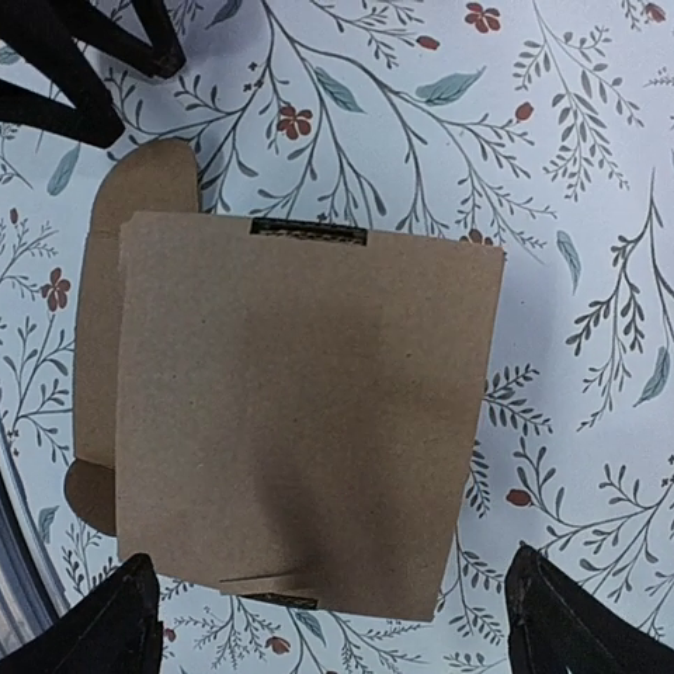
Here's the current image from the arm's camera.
Give the lateral move that would center the gripper on the box at 288,371. A rough figure will do. Write numbers in words.
=> Left one centimetre
Give the lateral move that would center the gripper on the flowered table cloth at 587,136. A rough figure will do. Write numbers in words.
=> Right eleven centimetres
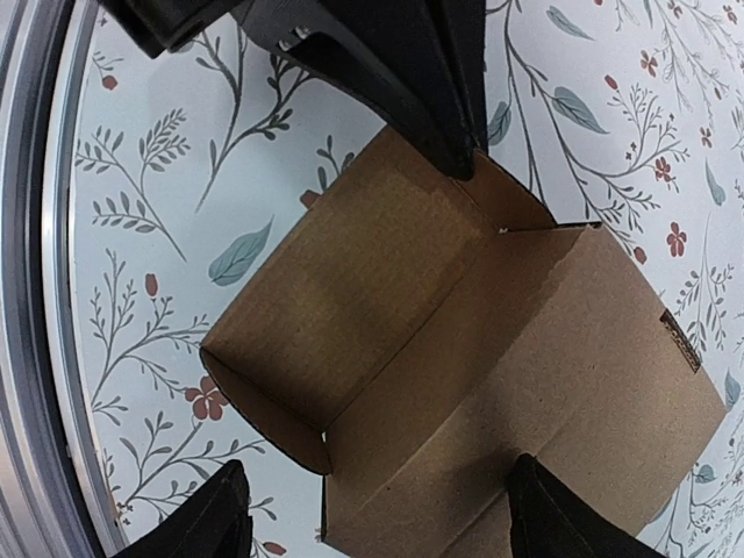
Give the lateral move that would center the gripper on the flowered table cloth at 210,142. A rough figure will do. Write numbers in words.
=> Left six centimetres
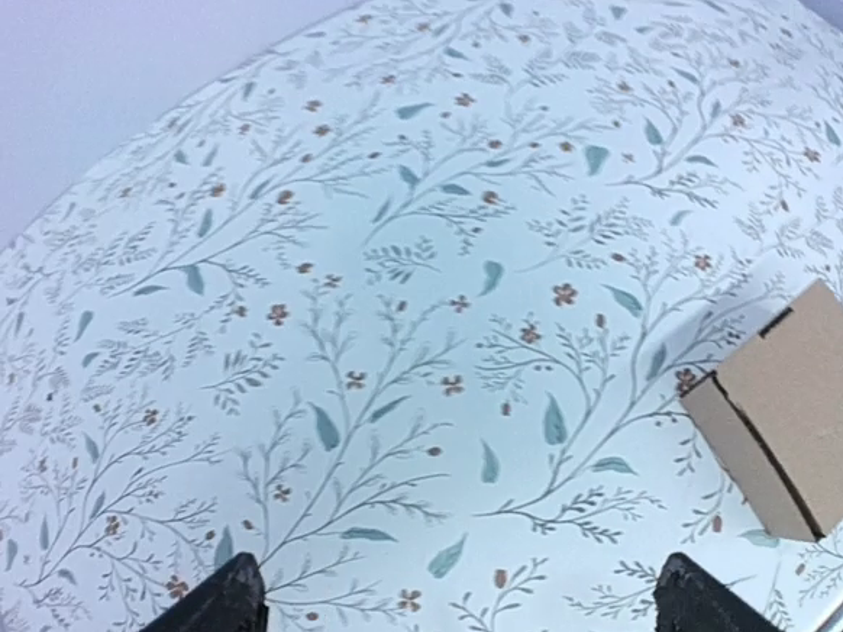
Give the lateral move that would center the gripper on the flowered table cloth at 368,326. A rough figure will do. Write numbers in words.
=> Left six centimetres
